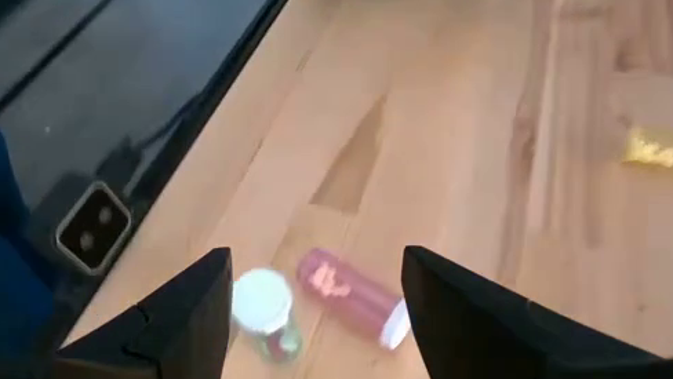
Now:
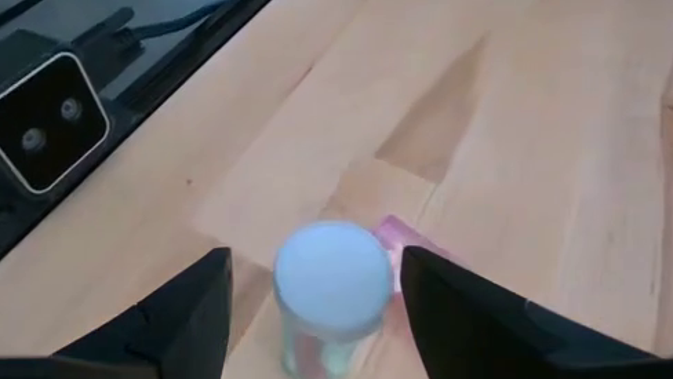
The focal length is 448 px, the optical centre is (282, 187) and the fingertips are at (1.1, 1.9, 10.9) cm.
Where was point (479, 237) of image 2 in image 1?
[381, 251]
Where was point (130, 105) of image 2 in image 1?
[141, 195]
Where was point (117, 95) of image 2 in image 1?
[132, 192]
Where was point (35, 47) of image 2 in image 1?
[79, 185]
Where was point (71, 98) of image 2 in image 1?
[104, 207]
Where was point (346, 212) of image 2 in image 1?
[292, 247]
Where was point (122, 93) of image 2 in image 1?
[134, 189]
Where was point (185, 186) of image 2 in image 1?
[186, 247]
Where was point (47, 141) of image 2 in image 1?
[94, 238]
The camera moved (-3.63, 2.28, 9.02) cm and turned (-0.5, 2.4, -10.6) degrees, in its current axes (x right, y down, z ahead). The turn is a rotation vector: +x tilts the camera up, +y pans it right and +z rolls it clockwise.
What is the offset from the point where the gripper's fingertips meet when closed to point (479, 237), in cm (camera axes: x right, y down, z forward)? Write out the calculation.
Same point in image 1: (381, 251)
Lens distortion: small
Without the rotation = (381, 251) rotated by (0.5, -2.4, 10.6) degrees = (349, 262)
Disparity in x = 349 - 479 = -130 px
Pixels from centre = 349 - 282 = 67 px
Depth = (focal length * move right - pixels from centre * move ahead) / disparity = (448 * (-3.63) - 67 * 9.02) / (-130) = (-1626.24 - 604.34) / (-130) = -2230.58 / (-130) = 17.2 cm
Right of the camera = (x - centre x) * depth / focal length = (479 - 282) * 17.2 / 448 = 7.6 cm
Down from the camera = (y - centre y) * depth / focal length = (237 - 187) * 17.2 / 448 = 1.9 cm
From the fingertips = (right, down, depth) - fingertips = (7.6, 1.9, 17.2) - (1.1, 1.9, 10.9) = (6.5, 0.0, 6.3) cm
Between the fingers? no
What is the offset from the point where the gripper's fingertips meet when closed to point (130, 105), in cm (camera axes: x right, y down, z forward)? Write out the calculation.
Same point in image 1: (141, 195)
Lens distortion: small
Without the rotation = (141, 195) rotated by (0.5, -2.4, 10.6) degrees = (121, 163)
Disparity in y = 163 - 105 = 58 px
Pixels from centre = 163 - 187 = -24 px
Depth = (focal length * move down - pixels from centre * move ahead) / disparity = (448 * 2.28 - (-24) * 9.02) / 58 = (1021.44 - (-216.48)) / 58 = 1237.92 / 58 = 21.3 cm
Right of the camera = (x - centre x) * depth / focal length = (130 - 282) * 21.3 / 448 = -7.2 cm
Down from the camera = (y - centre y) * depth / focal length = (105 - 187) * 21.3 / 448 = -3.9 cm
From the fingertips = (right, down, depth) - fingertips = (-7.2, -3.9, 21.3) - (1.1, 1.9, 10.9) = (-8.3, -5.8, 10.4) cm
Between the fingers? no
